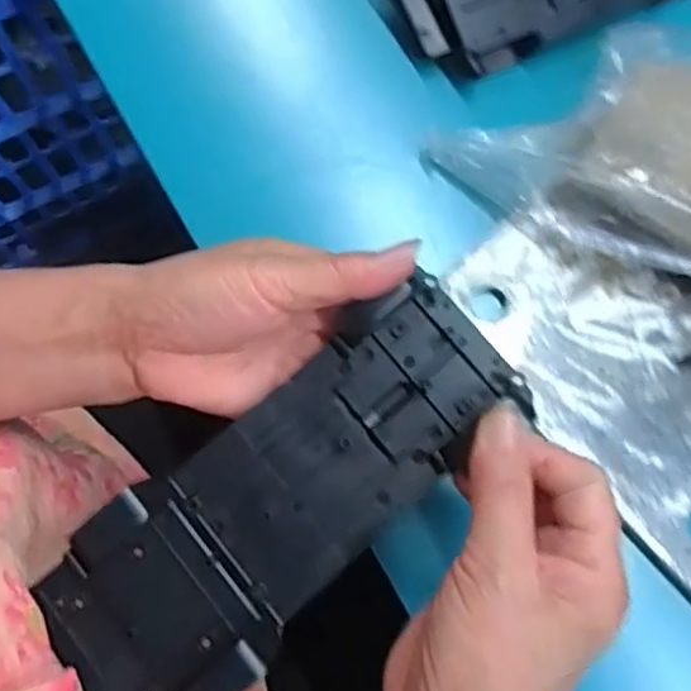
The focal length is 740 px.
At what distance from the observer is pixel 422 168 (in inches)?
15.93

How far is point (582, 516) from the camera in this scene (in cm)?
26.8

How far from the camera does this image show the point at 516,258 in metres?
0.386

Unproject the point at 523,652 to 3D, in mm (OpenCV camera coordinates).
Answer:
(54, 92, 240)

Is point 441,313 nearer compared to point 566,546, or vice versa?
point 566,546

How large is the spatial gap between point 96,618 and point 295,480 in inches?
3.37

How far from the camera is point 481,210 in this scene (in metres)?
0.398

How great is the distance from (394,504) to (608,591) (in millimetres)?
81

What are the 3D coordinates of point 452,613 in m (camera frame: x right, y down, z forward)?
(0.034, 0.083, 0.247)

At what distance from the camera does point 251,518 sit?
29.2 centimetres

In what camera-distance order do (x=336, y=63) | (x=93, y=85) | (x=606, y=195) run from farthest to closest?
(x=93, y=85) → (x=336, y=63) → (x=606, y=195)

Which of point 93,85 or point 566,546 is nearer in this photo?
point 566,546

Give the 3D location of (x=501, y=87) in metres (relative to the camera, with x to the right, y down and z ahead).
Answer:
(0.091, -0.149, 0.413)

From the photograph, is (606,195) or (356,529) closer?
(356,529)

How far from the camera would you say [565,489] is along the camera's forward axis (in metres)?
0.274

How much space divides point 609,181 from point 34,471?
30.0 centimetres

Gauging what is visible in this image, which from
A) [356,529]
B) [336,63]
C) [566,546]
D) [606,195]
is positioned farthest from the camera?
[336,63]

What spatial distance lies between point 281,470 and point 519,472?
9.1 centimetres

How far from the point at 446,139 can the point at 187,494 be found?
229 millimetres

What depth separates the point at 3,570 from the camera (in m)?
0.259

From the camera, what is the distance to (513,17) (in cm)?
39.2

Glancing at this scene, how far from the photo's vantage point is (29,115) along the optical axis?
59.3cm
